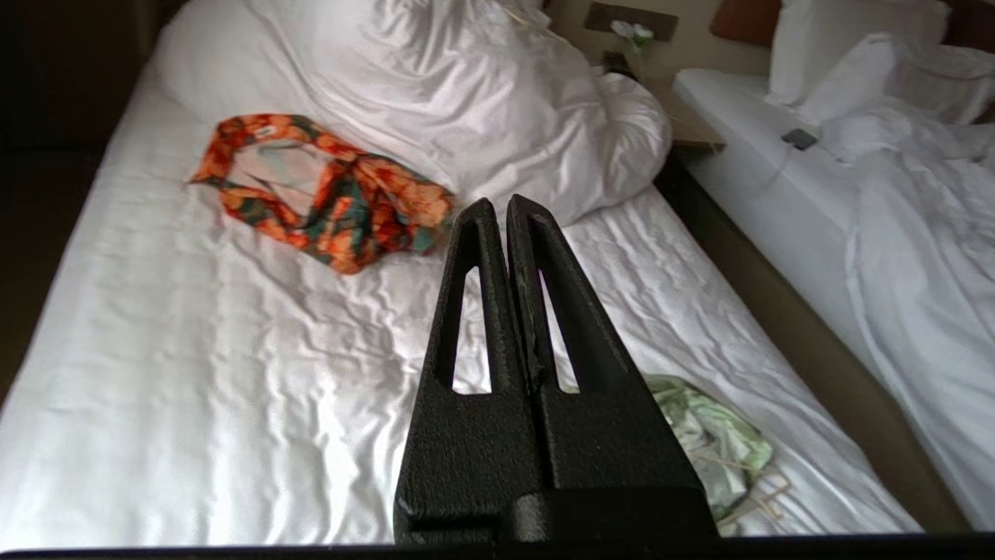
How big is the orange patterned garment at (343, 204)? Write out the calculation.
True size ≈ 44.5 cm
Endpoints: (213, 138), (430, 248)
Size in the image = sqrt((430 - 213)^2 + (248 - 138)^2) = 243 px
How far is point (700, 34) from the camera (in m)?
2.030
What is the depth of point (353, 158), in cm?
98.4
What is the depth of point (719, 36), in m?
2.047
